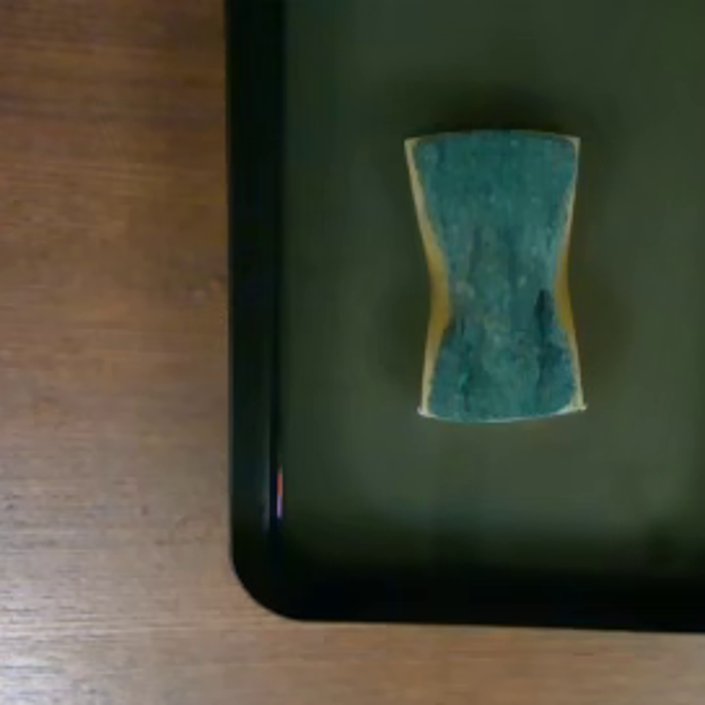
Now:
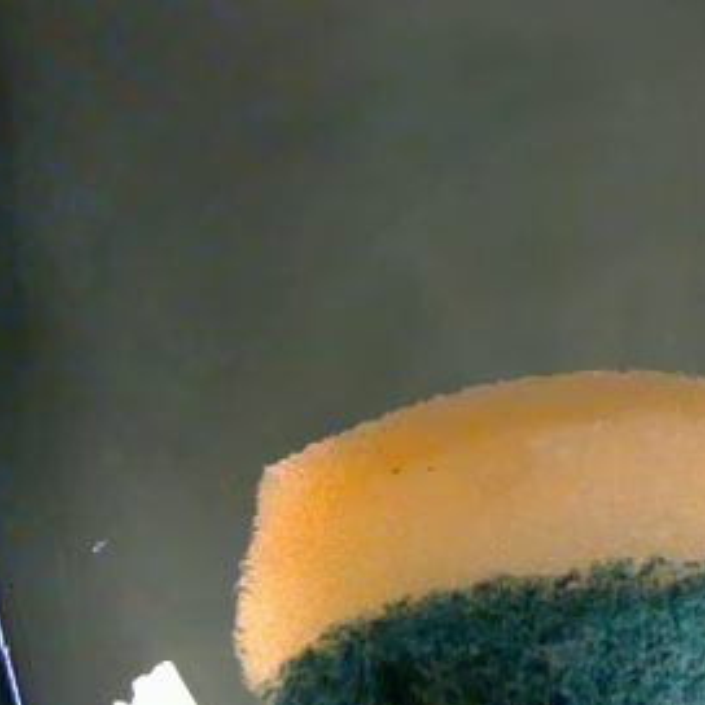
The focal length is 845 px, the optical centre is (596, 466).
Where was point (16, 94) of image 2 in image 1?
out of view
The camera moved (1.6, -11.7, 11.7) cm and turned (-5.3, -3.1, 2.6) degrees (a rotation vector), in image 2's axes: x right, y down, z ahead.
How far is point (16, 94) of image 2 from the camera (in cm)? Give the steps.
In image 1: out of view, so can't triangulate
Depth by eye ≈ 13.3 cm
